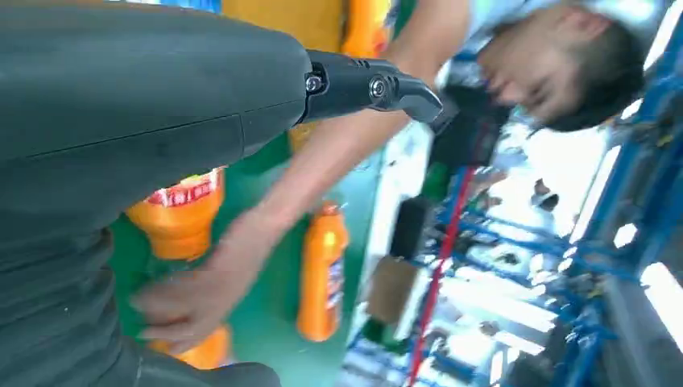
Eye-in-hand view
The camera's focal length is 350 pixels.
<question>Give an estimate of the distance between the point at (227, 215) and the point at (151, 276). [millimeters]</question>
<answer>around 105 mm</answer>
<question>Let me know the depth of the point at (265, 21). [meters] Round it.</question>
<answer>around 0.37 m</answer>
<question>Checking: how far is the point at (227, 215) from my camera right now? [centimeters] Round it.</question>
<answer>around 41 cm</answer>
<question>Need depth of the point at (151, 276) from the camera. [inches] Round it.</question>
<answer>around 13 in</answer>
